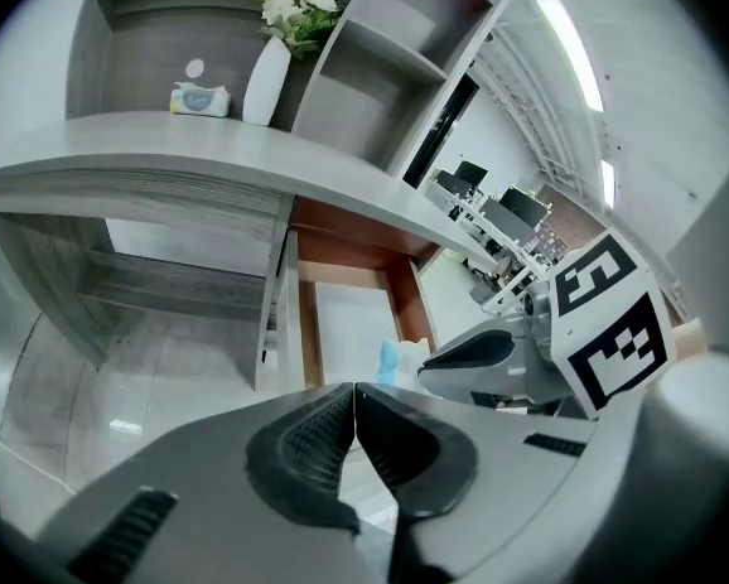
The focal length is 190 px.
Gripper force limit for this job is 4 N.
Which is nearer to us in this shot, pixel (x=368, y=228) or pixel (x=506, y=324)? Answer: pixel (x=506, y=324)
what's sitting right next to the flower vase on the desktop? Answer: a pack of tissues
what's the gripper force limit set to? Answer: 4 N
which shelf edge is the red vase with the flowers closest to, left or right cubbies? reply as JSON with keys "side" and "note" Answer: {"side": "right", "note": "the vase is white, not red"}
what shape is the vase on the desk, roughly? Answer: tall, narrow and rounded
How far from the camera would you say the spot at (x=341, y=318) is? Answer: roughly 0.229 meters
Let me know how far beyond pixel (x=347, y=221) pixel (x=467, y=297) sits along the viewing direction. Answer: roughly 1.835 meters
